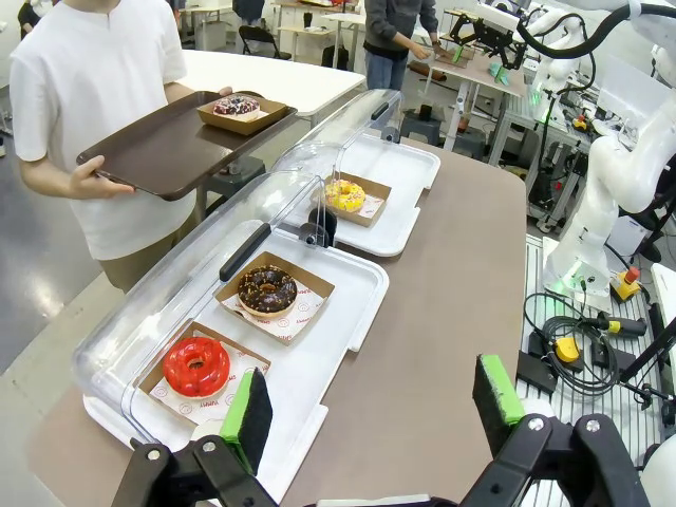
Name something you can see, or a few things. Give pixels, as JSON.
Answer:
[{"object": "shallow brown card holder", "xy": [266, 108]}]

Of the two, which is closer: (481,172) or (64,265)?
(481,172)

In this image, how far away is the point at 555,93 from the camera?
184.6 centimetres

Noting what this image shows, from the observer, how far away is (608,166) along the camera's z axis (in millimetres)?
710

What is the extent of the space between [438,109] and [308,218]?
7.920ft

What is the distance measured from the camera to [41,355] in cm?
130.5

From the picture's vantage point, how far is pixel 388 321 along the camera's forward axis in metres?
0.60

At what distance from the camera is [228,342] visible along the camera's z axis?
512 mm

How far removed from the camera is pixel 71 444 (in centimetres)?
38.6

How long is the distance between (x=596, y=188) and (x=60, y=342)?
2.04m

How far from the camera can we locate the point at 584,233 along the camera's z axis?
832 millimetres

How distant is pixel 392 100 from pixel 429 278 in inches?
15.50

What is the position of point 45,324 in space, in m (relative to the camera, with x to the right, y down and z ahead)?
(-1.368, 0.310, 1.412)

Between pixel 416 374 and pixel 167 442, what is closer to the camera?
pixel 167 442

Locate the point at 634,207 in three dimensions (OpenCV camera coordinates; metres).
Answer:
(0.669, -0.115, 0.673)

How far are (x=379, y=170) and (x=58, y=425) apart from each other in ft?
2.79

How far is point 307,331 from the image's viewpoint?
0.57 meters
